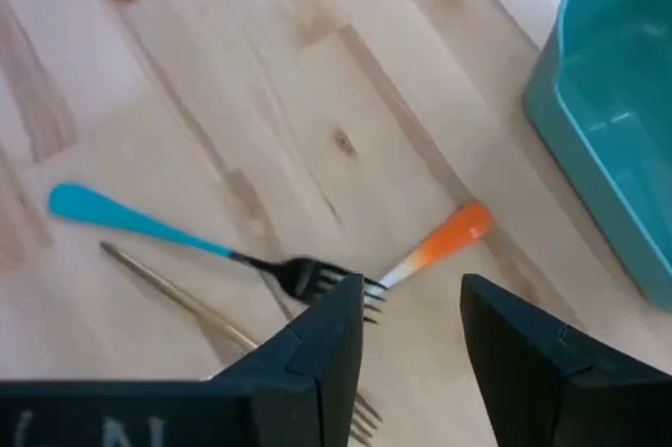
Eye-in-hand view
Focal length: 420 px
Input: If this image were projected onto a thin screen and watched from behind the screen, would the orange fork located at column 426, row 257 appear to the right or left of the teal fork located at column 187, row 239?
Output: left
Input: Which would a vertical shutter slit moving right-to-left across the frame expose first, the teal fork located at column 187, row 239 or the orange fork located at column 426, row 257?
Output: the orange fork
